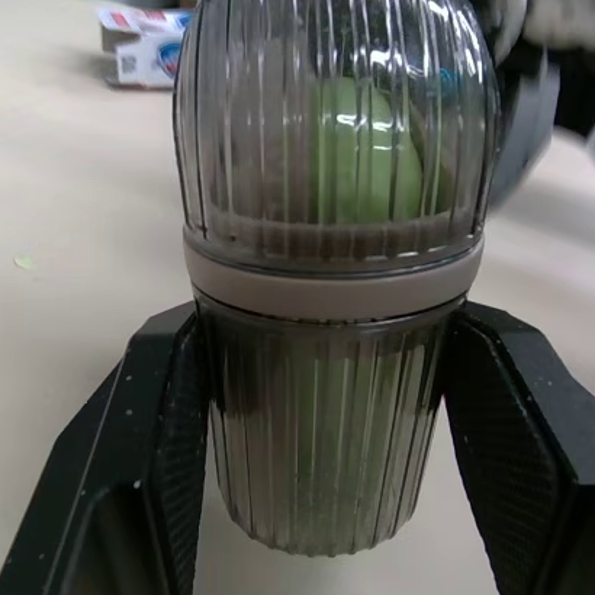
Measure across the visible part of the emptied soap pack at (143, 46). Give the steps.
True span ≈ 5.1 cm
Opposite edges: (141, 86), (145, 10)
Span in pixels = √((145 - 141)² + (86 - 10)²) = 76 px
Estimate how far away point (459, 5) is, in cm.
7.5
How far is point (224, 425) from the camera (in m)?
0.093
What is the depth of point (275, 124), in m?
0.068
